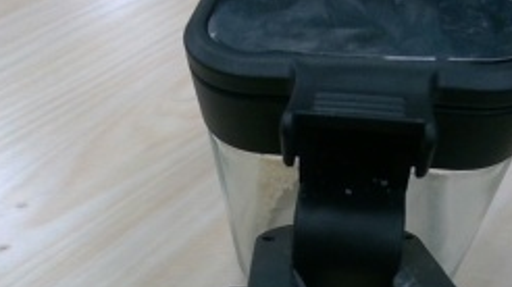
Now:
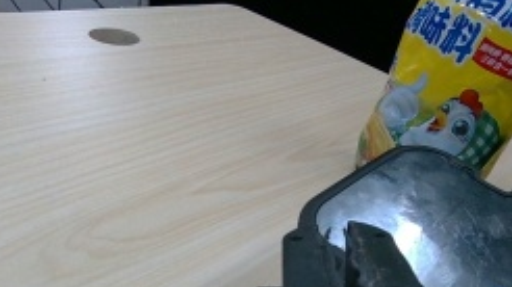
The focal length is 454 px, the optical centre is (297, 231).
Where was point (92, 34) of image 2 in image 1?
out of view
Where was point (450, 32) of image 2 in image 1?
out of view
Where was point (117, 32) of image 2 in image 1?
out of view
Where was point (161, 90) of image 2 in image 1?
out of view
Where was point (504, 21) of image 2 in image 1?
out of view
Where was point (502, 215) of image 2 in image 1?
moved
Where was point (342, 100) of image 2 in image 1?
out of view
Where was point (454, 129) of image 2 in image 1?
out of view
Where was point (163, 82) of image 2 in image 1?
out of view
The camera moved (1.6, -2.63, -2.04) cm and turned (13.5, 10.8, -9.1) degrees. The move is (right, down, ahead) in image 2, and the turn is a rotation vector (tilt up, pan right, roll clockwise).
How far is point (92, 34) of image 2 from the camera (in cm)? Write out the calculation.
In image 1: out of view, so can't triangulate
Estimated depth: about 45.3 cm
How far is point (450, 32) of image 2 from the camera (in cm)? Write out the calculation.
In image 1: out of view, so can't triangulate
Estimated depth: about 24.4 cm
